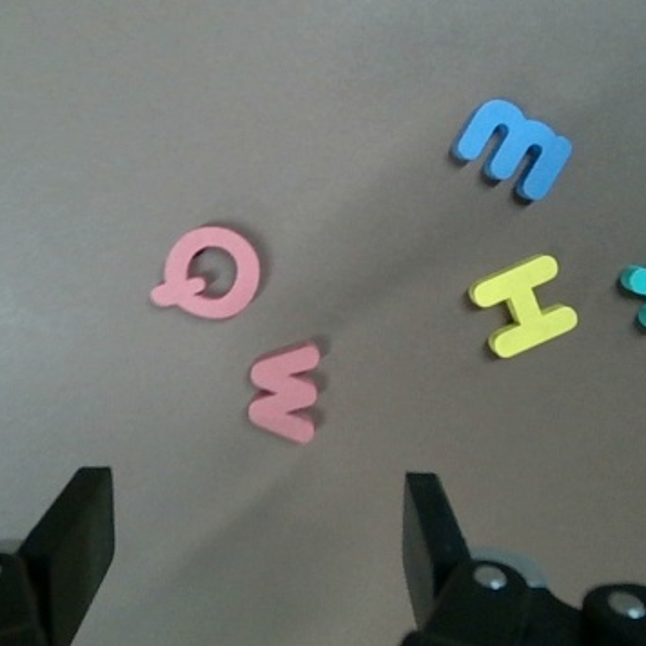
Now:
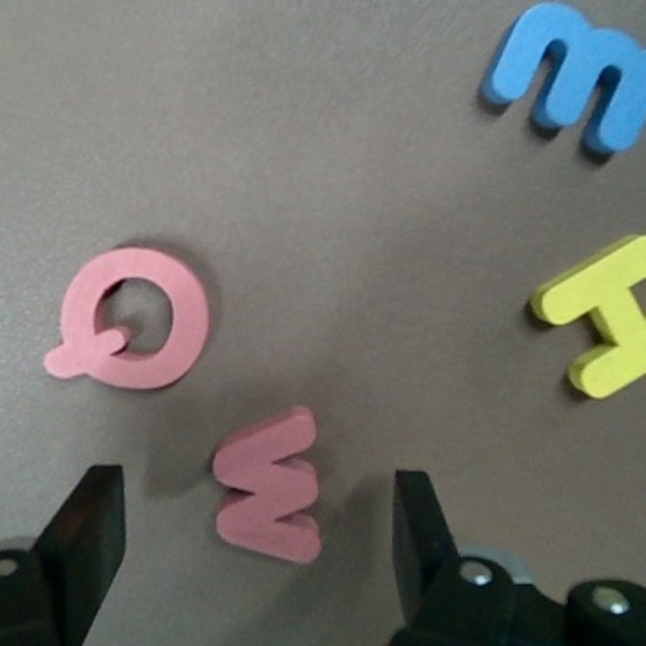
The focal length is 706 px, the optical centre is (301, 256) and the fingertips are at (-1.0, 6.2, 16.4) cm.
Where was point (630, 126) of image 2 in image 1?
[544, 183]
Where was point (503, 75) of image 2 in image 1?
[466, 142]
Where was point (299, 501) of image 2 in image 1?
[303, 402]
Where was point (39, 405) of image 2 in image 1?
[143, 322]
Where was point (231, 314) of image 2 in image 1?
[274, 277]
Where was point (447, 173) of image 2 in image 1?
[423, 201]
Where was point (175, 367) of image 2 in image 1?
[234, 306]
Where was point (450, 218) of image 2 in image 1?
[422, 230]
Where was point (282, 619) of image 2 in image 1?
[287, 482]
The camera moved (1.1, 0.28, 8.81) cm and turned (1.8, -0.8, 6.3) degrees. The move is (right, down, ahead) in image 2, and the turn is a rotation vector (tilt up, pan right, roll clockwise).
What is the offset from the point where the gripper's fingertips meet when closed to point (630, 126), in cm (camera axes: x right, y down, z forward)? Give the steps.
Same point in image 1: (544, 183)
Lens distortion: small
Corrected for the turn = (544, 183) rotated by (-1.8, 0.8, -6.3) degrees = (546, 178)
Disparity in x = 546 − 630 = -84 px
Pixels from centre = 546 − 301 = 245 px
Depth = (focal length × move right − pixels from centre × move ahead) / disparity = (706 × 1.1 − 245 × 8.81) / (-84) = (776.6 − 2158.45) / (-84) = -1381.85 / (-84) = 16.5 cm
Right of the camera = (x − centre x) × depth / focal length = (630 − 301) × 16.5 / 706 = 7.7 cm
Down from the camera = (y − centre y) × depth / focal length = (126 − 256) × 16.5 / 706 = -3.0 cm
From the fingertips = (right, down, depth) − fingertips = (7.7, -3.0, 16.5) − (-1.0, 6.2, 16.4) = (8.7, -9.2, 0.1) cm
Would the fingertips close on that exact spot? no
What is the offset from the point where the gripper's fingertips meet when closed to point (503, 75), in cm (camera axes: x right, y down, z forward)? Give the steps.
Same point in image 1: (466, 142)
Lens distortion: small
Corrected for the turn = (466, 142) rotated by (-1.8, 0.8, -6.3) degrees = (463, 146)
Disparity in y = 146 − 75 = 71 px
Pixels from centre = 146 − 256 = -110 px
Depth = (focal length × move down − pixels from centre × move ahead) / disparity = (706 × 0.28 − (-110) × 8.81) / 71 = (197.68 − (-969.1)) / 71 = 1166.78 / 71 = 16.4 cm
Right of the camera = (x − centre x) × depth / focal length = (503 − 301) × 16.4 / 706 = 4.7 cm
Down from the camera = (y − centre y) × depth / focal length = (75 − 256) × 16.4 / 706 = -4.2 cm
From the fingertips = (right, down, depth) − fingertips = (4.7, -4.2, 16.4) − (-1.0, 6.2, 16.4) = (5.7, -10.4, 0.0) cm
Would the fingertips close on that exact spot? no
